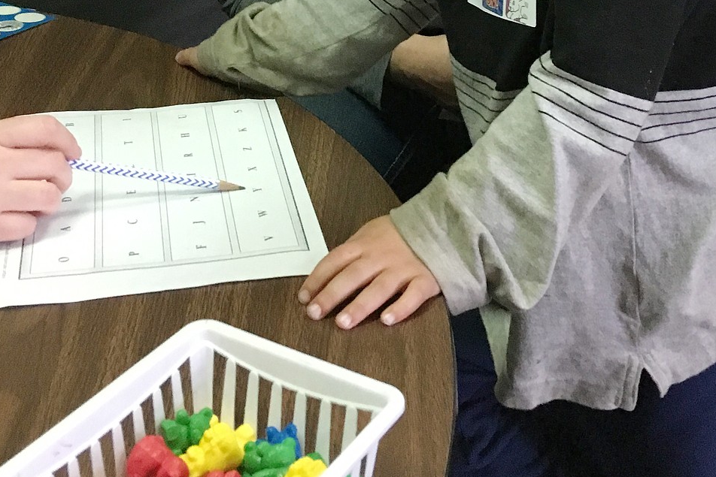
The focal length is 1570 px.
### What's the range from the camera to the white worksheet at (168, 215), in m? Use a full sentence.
Measured from the camera, the white worksheet at (168, 215) is 1.164 metres away.

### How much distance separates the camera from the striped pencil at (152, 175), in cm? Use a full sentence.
The estimated depth of the striped pencil at (152, 175) from the camera is 117.3 centimetres.

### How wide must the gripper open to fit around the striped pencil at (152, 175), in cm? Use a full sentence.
The estimated width of the striped pencil at (152, 175) is 0.8 centimetres.

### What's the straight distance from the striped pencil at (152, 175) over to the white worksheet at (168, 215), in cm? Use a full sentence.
A string stretched from the striped pencil at (152, 175) to the white worksheet at (168, 215) would measure 3.3 centimetres.

